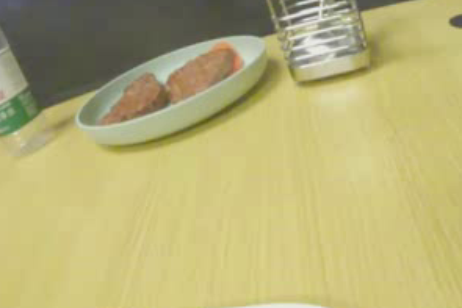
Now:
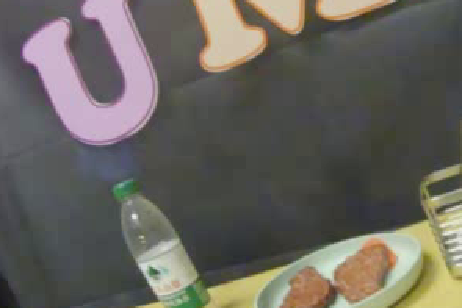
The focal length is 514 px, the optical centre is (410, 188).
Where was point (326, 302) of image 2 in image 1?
[153, 108]
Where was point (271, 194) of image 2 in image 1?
[126, 11]
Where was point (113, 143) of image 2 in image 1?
out of view
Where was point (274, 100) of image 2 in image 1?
out of view
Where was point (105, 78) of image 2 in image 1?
out of view
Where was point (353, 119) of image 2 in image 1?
out of view
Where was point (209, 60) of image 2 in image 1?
out of view
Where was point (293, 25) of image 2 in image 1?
out of view
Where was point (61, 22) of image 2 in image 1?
out of view
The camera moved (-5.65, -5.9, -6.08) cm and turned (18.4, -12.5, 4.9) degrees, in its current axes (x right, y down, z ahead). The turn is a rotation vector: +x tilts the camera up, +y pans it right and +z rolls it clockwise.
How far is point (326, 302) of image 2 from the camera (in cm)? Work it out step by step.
Same point in image 1: (153, 108)
Lens distortion: too large to triangulate
Depth ≈ 58.8 cm
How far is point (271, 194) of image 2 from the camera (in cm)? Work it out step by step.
Same point in image 1: (126, 11)
Lens distortion: too large to triangulate
Depth ≈ 90.7 cm
